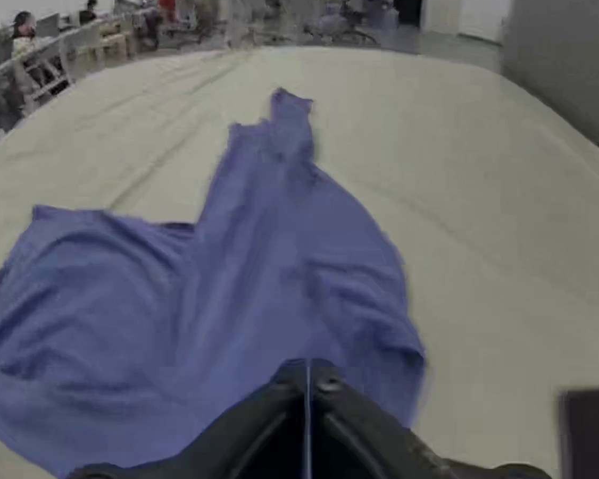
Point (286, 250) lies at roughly 0.32m from the camera.
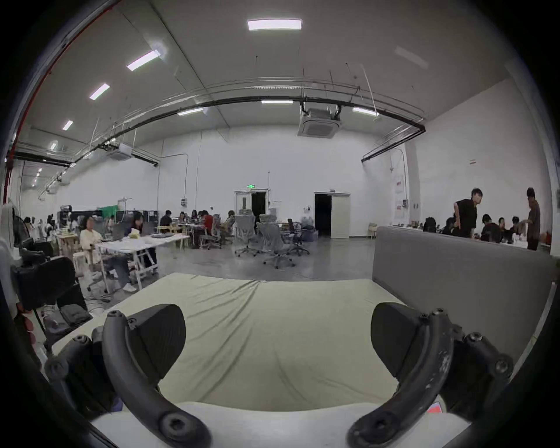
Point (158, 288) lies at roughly 1.05m from the camera.
